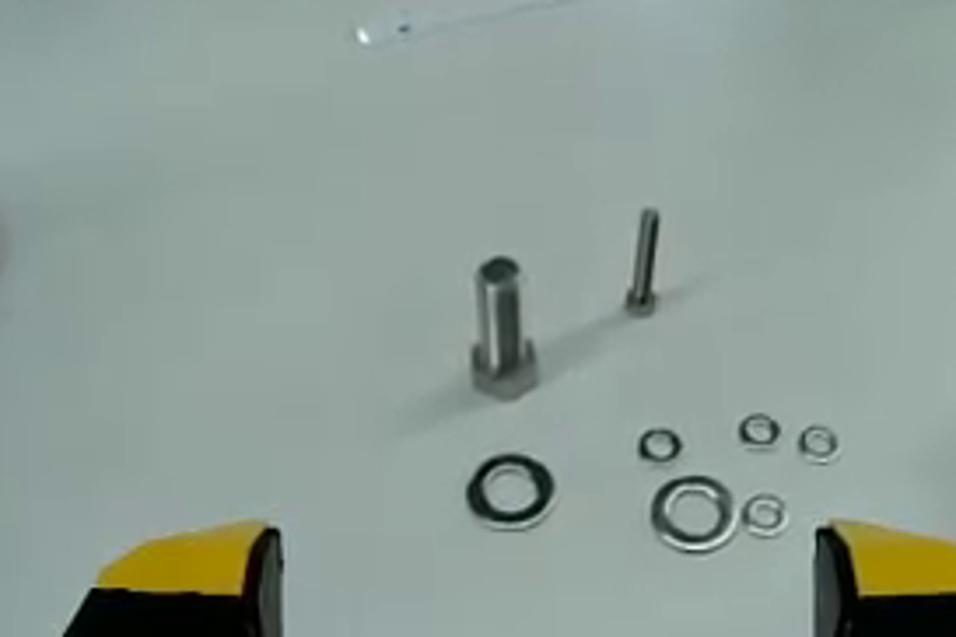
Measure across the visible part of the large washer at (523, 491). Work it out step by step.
Physical size ≈ 3.6 cm
Edges: (467, 491), (555, 491)
Apparent size = 555 - 467 = 88 px
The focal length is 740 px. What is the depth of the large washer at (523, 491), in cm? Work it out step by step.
Depth = focal length × physical size / apparent size = 740 × 3.6 / 88 = 30.3 cm
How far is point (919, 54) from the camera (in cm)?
61.1
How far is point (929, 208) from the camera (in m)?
0.436
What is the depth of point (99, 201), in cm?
45.0
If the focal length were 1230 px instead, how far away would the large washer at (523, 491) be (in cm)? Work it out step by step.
Depth = focal length × physical size / apparent size = 1230 × 3.6 / 88 = 50.3 cm
